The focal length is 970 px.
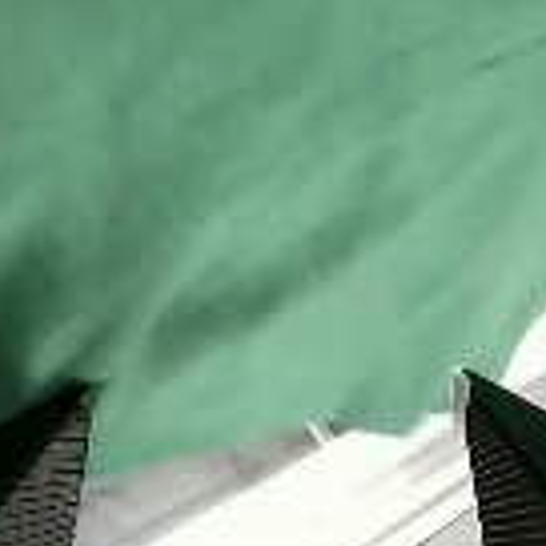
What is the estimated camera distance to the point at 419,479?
38.8cm

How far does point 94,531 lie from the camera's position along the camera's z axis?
240 millimetres

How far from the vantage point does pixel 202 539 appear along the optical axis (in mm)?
292

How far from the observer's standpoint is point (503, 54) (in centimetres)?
19.8

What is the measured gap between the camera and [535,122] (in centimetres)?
22.6

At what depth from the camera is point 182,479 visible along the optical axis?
252 millimetres

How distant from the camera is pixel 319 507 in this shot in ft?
1.110
